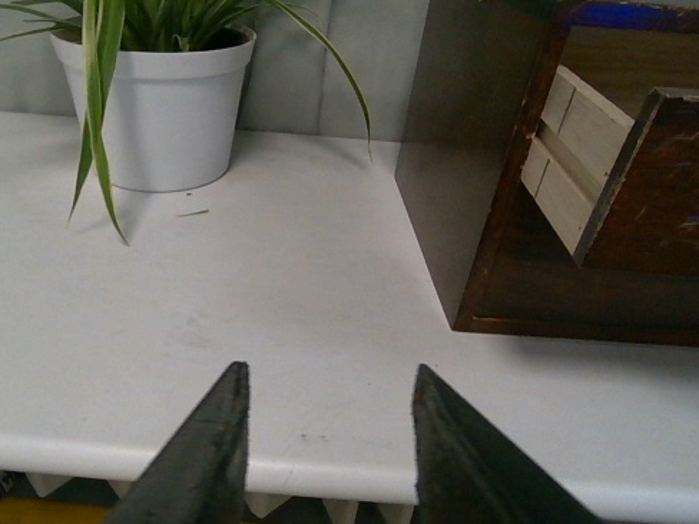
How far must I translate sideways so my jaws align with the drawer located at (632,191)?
Right by 14.0 centimetres

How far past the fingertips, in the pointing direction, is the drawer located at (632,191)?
Around 14.1 centimetres

